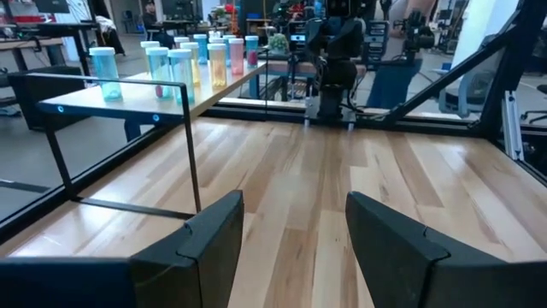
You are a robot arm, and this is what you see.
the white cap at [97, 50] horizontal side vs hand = left
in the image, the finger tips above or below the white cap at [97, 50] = below
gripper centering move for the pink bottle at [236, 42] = left by 80 millimeters, then up by 78 millimeters
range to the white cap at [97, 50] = 317 millimeters
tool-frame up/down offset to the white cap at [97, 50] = up by 62 millimeters
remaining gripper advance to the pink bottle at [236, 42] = 425 millimeters
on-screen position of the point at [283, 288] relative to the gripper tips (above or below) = below
